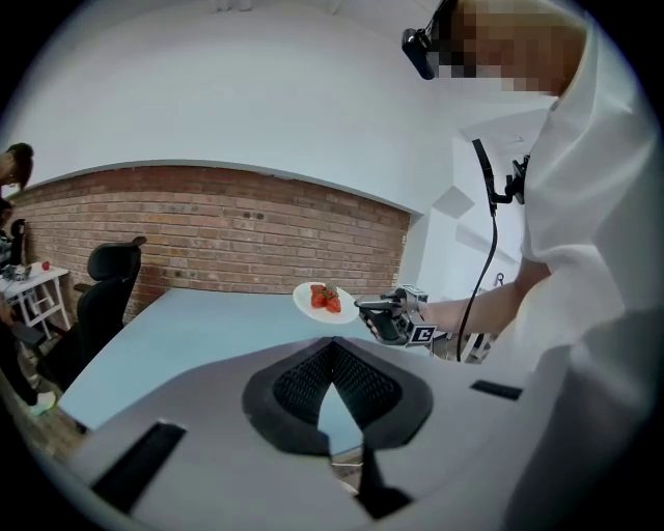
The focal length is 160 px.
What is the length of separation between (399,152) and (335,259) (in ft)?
2.594

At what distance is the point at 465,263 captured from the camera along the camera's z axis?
142.4 centimetres

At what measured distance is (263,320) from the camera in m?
0.612

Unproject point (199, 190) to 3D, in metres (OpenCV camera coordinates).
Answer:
(-0.672, -0.372, 0.614)

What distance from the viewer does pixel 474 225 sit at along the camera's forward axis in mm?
1340

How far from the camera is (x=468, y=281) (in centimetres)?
154.0

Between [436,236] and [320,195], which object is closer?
[320,195]

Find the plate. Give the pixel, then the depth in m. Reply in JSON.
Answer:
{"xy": [306, 302], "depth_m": 0.318}

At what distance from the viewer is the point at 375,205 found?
38.98 inches

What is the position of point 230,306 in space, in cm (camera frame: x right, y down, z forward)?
(-48.0, 20.5, 65.6)

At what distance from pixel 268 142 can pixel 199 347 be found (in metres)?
0.851

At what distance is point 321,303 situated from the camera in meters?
0.314

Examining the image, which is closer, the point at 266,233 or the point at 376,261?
the point at 266,233

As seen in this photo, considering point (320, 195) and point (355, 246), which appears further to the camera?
point (355, 246)

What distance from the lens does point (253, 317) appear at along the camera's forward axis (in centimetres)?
61.7

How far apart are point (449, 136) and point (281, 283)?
4.868 feet

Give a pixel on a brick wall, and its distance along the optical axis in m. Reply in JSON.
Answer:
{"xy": [228, 224], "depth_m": 0.712}

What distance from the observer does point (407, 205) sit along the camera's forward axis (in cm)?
91.7

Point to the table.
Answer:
(175, 333)

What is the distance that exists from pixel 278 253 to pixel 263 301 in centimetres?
27.2
